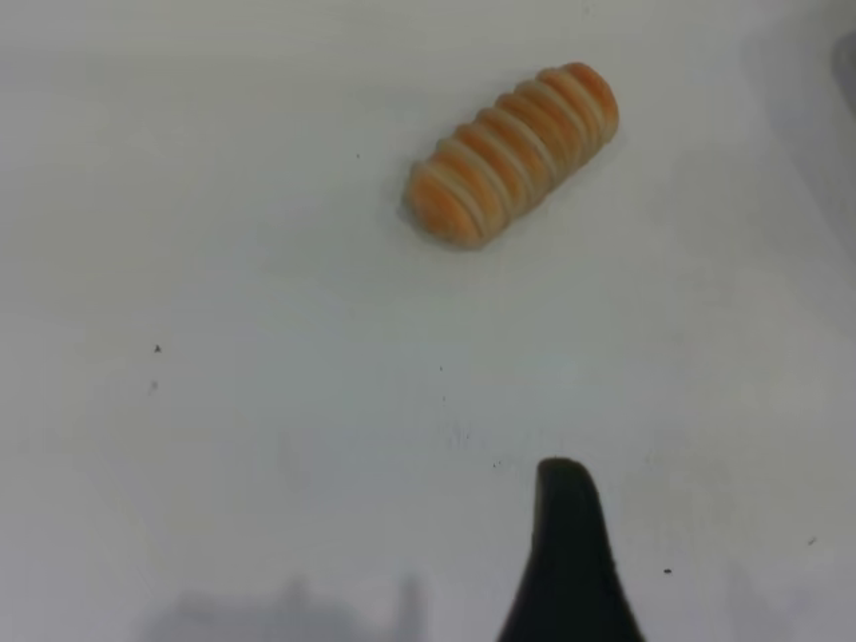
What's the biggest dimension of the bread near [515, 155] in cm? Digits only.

14.5

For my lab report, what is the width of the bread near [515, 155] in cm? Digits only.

6.3

